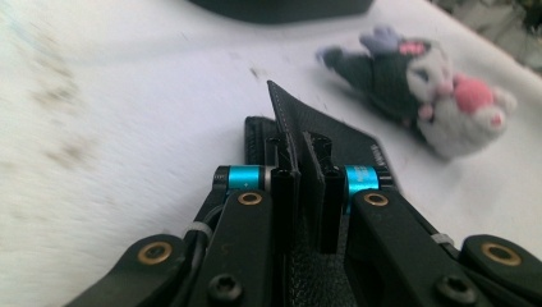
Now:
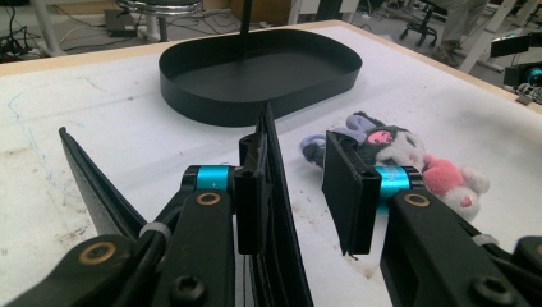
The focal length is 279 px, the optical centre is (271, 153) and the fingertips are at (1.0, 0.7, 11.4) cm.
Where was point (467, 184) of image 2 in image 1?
[497, 105]
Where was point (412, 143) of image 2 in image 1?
[444, 57]
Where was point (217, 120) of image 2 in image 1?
[227, 10]
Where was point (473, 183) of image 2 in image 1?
[503, 105]
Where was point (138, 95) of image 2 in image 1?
out of view
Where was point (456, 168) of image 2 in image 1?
[488, 88]
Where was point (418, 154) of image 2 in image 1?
[449, 70]
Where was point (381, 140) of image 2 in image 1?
[413, 50]
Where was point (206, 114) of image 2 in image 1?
[215, 3]
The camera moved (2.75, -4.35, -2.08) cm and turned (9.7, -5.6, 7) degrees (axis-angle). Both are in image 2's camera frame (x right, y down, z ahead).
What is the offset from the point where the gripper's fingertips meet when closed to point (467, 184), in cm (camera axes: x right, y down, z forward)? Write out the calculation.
In image 1: (497, 105)
Lens distortion: small
With the camera's turn undone = (497, 105) rotated by (-9.7, 5.6, -7) degrees = (534, 120)
Disparity in x = 534 - 467 = 67 px
Pixels from centre = 534 - 271 = 263 px
Depth = (focal length * move right - pixels from centre * move ahead) / disparity = (279 * 2.75 - 263 * (-2.08)) / 67 = (767.25 - (-547.04)) / 67 = 1314.29 / 67 = 19.6 cm
Right of the camera: about 14.0 cm
Down from the camera: about 2.2 cm
Offset = (right, down, depth) - fingertips = (14.0, 2.2, 19.6) - (1.0, 0.7, 11.4) = (13.0, 1.5, 8.2) cm
Between the fingers? no
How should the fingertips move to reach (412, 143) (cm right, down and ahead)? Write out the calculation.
In image 1: (444, 57)
Lens distortion: small
With the camera's turn undone = (444, 57) rotated by (-9.7, 5.6, -7) degrees = (463, 81)
Disparity in y = 81 - 143 = -62 px
Pixels from centre = 81 - 153 = -72 px
Depth = (focal length * move down - pixels from centre * move ahead) / disparity = (279 * (-4.35) - (-72) * (-2.08)) / (-62) = (-1213.65 - 149.76) / (-62) = -1363.41 / (-62) = 22.0 cm
Right of the camera = (x - centre x) * depth / focal length = (412 - 271) * 22.0 / 279 = 11.1 cm
Down from the camera = (y - centre y) * depth / focal length = (143 - 153) * 22.0 / 279 = -0.8 cm
Offset = (right, down, depth) - fingertips = (11.1, -0.8, 22.0) - (1.0, 0.7, 11.4) = (10.1, -1.5, 10.6) cm
Between the fingers? no
